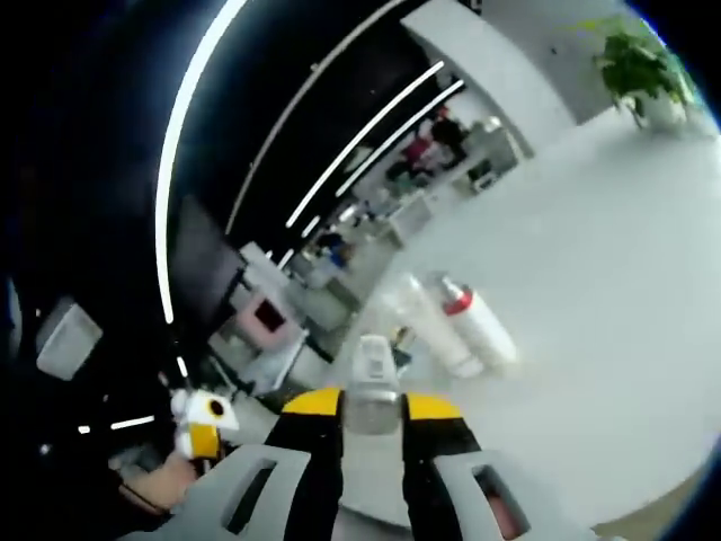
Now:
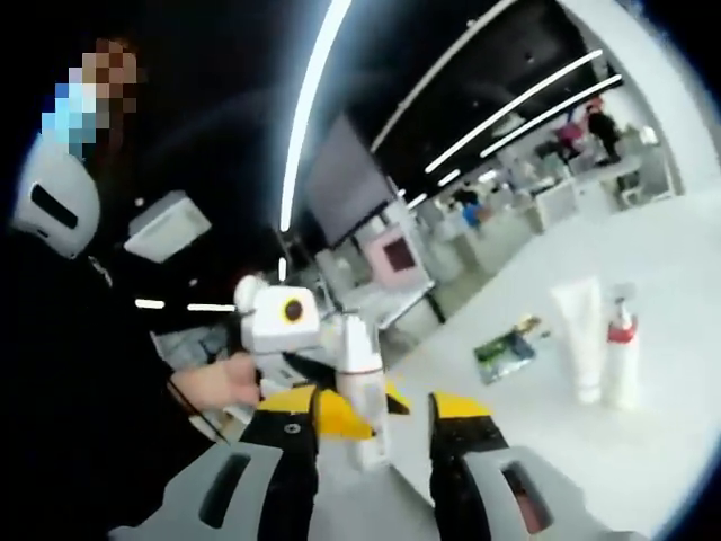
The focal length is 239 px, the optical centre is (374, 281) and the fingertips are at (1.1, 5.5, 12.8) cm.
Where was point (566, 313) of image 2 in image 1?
[400, 312]
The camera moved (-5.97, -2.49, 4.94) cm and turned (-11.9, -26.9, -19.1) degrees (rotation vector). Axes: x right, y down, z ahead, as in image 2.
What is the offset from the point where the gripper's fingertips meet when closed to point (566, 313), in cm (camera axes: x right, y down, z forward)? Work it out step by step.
In image 1: (400, 312)
Lens distortion: too large to triangulate
Depth by eye ~ 20.5 cm
Right of the camera ~ 21.6 cm
Down from the camera ~ 3.6 cm
From the fingertips = (right, down, depth) - fingertips = (21.6, 3.6, 20.5) - (1.1, 5.5, 12.8) = (20.5, -1.9, 7.7) cm
If I closed now, would that point be between the fingertips? no
